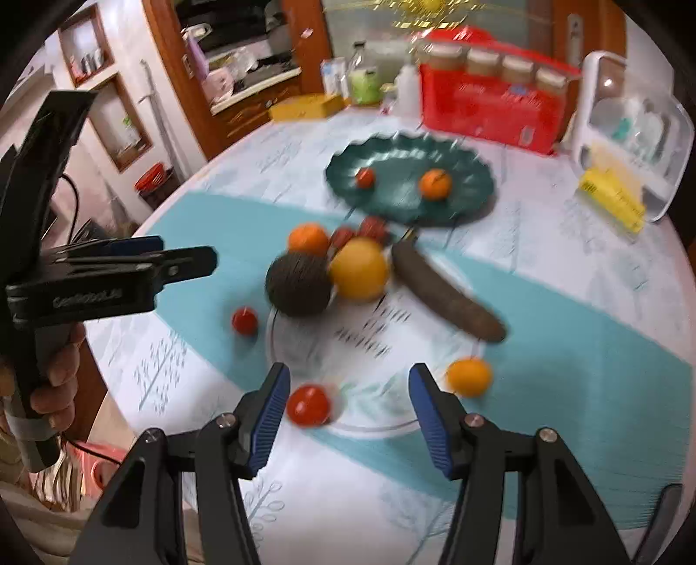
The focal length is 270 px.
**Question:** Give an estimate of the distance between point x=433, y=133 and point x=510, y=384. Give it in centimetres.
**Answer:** approx 48.0 centimetres

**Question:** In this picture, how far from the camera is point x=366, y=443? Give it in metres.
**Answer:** Somewhere near 0.183 metres.

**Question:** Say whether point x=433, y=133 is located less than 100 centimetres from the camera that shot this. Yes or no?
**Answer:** Yes.

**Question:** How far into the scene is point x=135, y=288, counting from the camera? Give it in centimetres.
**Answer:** About 8.8 centimetres.

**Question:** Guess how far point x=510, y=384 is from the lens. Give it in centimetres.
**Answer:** About 18.7 centimetres.

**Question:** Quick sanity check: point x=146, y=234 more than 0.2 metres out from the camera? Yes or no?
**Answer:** Yes.

